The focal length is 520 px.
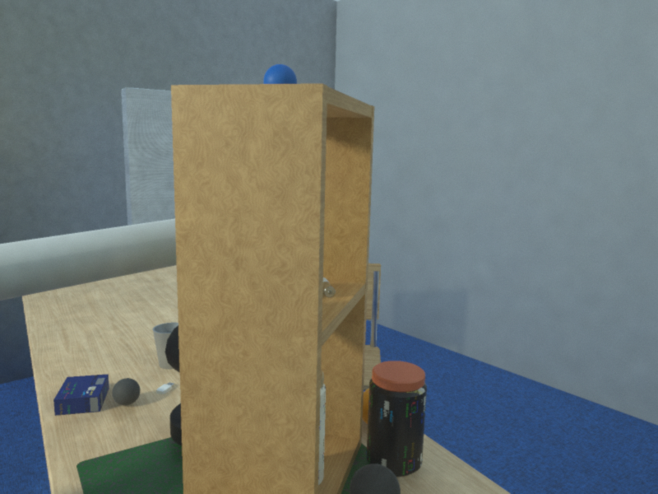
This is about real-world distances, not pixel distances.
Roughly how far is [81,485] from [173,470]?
117 millimetres

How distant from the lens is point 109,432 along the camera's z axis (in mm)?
809

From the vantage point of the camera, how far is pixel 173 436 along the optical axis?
781 millimetres

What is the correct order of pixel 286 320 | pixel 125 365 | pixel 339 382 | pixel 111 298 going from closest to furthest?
1. pixel 286 320
2. pixel 339 382
3. pixel 125 365
4. pixel 111 298

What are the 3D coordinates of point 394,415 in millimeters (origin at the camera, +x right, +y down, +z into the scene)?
(87, 224, 693)

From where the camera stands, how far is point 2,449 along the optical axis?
2323mm

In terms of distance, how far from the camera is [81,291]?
1.578m

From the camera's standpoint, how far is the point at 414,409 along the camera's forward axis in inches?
27.37

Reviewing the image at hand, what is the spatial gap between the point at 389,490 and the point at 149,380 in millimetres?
561

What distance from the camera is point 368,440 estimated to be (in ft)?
2.412

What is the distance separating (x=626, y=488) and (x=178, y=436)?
7.015 ft

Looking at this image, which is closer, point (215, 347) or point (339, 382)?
point (215, 347)

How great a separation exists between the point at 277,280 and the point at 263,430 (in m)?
0.165

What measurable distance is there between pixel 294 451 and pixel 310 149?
1.020 feet

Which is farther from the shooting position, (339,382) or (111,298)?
(111,298)

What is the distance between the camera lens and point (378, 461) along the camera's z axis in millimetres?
715

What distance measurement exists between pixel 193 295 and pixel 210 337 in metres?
0.049

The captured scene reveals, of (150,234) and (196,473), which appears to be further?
(150,234)

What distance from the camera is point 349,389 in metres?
0.767

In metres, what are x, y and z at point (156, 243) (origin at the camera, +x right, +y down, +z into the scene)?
(-0.233, -0.005, 0.705)

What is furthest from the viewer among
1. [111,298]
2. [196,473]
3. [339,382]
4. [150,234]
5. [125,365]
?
[111,298]

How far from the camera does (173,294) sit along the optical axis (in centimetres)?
156.7

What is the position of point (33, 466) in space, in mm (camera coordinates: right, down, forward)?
(-1256, 931, 2210)
